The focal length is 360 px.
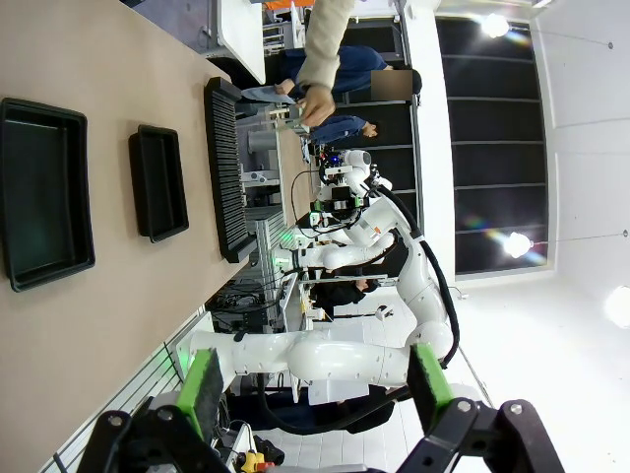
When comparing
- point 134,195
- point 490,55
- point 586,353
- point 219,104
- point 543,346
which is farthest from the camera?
point 490,55

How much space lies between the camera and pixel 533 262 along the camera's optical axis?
5.21m

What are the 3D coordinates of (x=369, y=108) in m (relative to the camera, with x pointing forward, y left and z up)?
(5.083, -0.817, 1.993)

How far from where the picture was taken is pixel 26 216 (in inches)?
11.53

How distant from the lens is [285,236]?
2.28m

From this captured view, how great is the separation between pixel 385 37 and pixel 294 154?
3618 millimetres

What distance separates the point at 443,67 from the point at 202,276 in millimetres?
5288

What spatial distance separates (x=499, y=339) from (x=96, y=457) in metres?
4.51

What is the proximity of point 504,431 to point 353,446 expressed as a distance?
10.401 ft

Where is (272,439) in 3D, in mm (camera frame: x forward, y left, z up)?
(2967, 406, -1862)

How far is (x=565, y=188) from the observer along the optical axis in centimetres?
439.7

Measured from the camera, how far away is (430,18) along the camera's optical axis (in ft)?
14.75

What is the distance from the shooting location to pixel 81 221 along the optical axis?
367 millimetres

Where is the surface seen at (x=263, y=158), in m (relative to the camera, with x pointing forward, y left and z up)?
(3.682, 0.553, 0.880)

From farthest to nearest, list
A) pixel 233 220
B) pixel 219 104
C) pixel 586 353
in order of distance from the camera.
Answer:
pixel 586 353
pixel 233 220
pixel 219 104

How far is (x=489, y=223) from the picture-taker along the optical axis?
5.18 metres

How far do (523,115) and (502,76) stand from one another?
2.308 feet

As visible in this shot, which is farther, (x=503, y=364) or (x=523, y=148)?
(x=523, y=148)

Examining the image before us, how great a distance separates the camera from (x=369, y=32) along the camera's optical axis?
4717mm

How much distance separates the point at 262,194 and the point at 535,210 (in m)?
4.46

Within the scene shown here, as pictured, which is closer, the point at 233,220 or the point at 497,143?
the point at 233,220

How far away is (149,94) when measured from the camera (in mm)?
559
